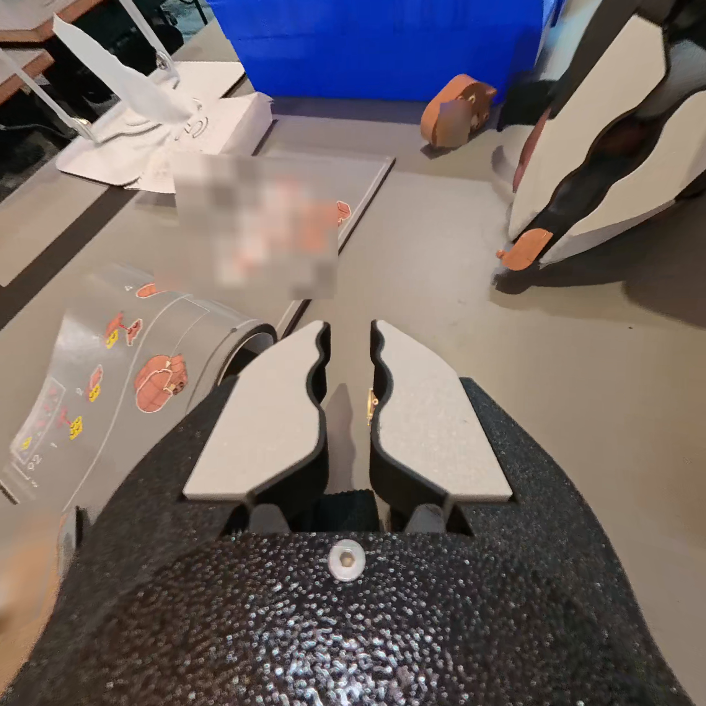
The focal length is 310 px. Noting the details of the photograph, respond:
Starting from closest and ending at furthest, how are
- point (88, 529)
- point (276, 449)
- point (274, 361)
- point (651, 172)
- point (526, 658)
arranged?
point (526, 658) → point (276, 449) → point (274, 361) → point (651, 172) → point (88, 529)

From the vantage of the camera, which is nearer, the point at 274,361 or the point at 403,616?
the point at 403,616

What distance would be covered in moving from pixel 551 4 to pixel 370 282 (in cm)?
23.4

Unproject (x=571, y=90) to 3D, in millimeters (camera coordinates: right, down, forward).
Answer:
(100, -120, 141)

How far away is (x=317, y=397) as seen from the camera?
10.4 cm

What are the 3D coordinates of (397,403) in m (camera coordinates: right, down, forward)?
(0.012, 0.014, 0.084)

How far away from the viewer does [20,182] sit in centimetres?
187.8

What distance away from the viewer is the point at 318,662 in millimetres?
40

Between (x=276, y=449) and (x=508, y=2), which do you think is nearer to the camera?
(x=276, y=449)

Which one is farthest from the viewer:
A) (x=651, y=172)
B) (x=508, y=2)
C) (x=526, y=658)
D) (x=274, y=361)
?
(x=508, y=2)

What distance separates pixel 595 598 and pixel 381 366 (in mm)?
67

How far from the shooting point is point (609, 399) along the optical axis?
0.151 meters

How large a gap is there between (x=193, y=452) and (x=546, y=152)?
19.6 cm

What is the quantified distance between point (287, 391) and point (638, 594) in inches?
6.20

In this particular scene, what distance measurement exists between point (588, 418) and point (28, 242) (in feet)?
1.637

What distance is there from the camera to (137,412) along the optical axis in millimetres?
176

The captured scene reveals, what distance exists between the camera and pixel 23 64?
1.019 metres

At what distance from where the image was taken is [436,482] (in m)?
0.065

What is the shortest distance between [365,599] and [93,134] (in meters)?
0.547

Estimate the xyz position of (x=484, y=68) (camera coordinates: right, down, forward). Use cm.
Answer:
(10.2, -22.1, 23.8)

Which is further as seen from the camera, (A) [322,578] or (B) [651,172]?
(B) [651,172]

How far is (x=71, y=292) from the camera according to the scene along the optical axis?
0.878 feet

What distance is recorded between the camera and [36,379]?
0.763ft
